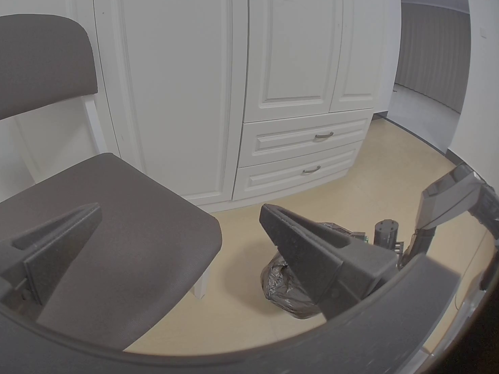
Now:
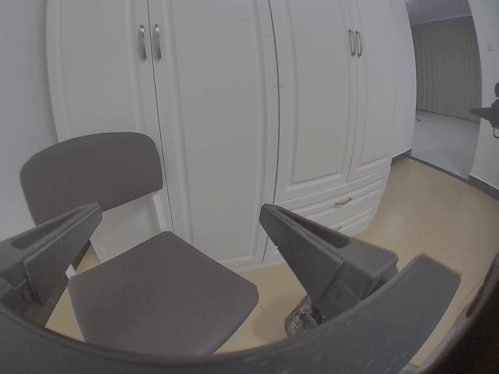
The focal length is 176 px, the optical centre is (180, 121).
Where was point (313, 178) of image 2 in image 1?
[291, 97]
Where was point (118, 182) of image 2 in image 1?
[33, 74]
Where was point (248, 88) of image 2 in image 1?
out of view
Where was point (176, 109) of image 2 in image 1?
out of view
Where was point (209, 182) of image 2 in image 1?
[159, 87]
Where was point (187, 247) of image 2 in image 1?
[125, 168]
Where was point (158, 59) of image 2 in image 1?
out of view
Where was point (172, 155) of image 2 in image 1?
[110, 49]
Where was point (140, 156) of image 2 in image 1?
[64, 43]
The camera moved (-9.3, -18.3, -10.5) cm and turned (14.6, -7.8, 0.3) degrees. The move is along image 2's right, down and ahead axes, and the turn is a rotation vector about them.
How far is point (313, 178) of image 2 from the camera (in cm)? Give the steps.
Same point in image 1: (291, 97)
Lens distortion: too large to triangulate
Depth ~ 58.0 cm
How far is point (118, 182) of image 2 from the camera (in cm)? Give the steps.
Same point in image 1: (33, 74)
Lens distortion: too large to triangulate
Depth ~ 45.0 cm
